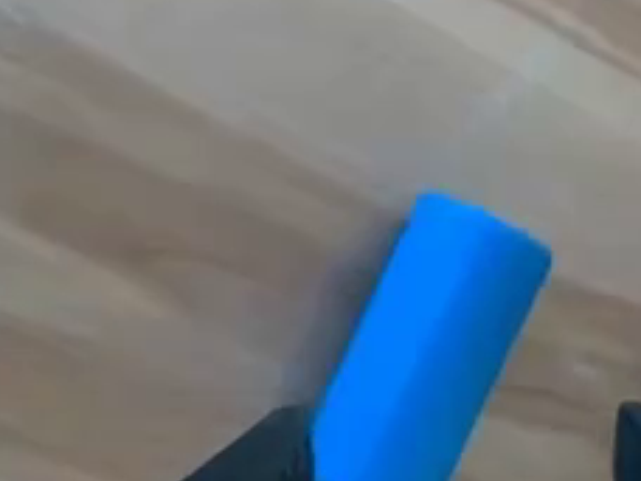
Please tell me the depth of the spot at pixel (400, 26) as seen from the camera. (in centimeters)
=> Around 19.6 cm.
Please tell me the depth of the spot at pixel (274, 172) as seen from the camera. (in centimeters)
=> Maybe 19.1 cm.
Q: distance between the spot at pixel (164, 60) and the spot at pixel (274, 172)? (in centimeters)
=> approx 3.1 cm
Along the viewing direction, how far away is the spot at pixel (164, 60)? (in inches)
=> Close to 7.2 in.
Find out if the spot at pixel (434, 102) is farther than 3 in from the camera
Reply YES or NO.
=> YES
